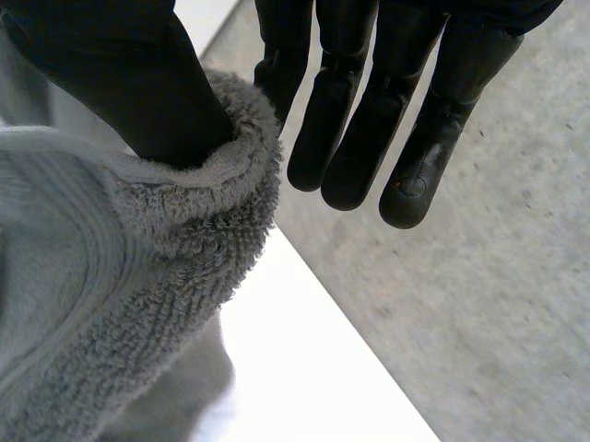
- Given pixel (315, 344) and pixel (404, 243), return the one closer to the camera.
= pixel (315, 344)
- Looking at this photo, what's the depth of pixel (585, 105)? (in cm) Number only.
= 56.5
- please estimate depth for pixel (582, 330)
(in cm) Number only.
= 56.5
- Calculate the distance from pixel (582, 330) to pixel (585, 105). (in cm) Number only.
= 35.3
